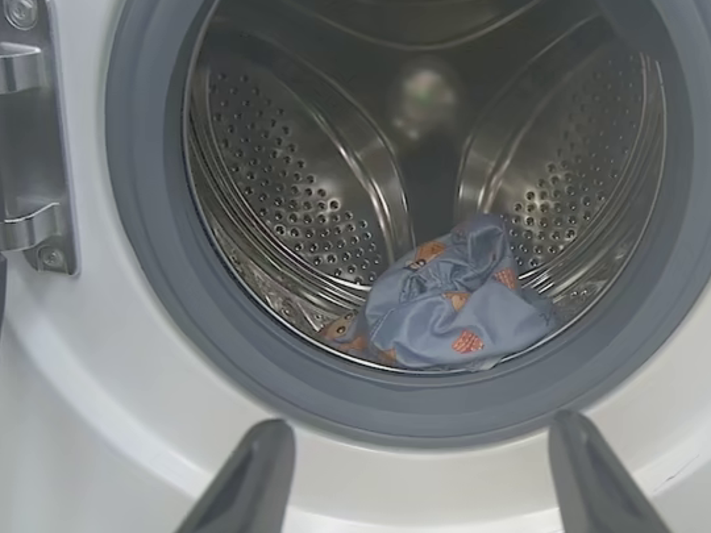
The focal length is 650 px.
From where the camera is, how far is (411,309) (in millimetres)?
465

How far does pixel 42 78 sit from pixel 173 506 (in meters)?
0.26

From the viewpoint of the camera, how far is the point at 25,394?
387 mm

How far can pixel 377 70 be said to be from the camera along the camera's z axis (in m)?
0.63

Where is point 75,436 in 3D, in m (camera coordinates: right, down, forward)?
(-0.166, 0.102, 0.397)

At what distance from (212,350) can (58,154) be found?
5.15 inches

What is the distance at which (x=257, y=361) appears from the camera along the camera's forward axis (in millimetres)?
391

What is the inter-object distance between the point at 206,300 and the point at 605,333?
0.24m

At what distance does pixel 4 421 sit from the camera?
0.40m

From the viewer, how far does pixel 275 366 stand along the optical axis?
394mm

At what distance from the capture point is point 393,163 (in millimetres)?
654

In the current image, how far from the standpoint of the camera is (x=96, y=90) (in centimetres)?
33.1

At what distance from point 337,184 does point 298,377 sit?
298mm

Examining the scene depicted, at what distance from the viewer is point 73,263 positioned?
366mm

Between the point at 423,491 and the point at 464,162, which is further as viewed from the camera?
the point at 464,162

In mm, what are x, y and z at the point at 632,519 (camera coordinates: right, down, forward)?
(33, 30, 71)

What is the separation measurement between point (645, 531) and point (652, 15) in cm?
29.0

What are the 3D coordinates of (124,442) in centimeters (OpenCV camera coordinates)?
(-13.9, 10.8, 40.0)

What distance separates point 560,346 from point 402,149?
309mm

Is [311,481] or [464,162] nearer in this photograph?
[311,481]
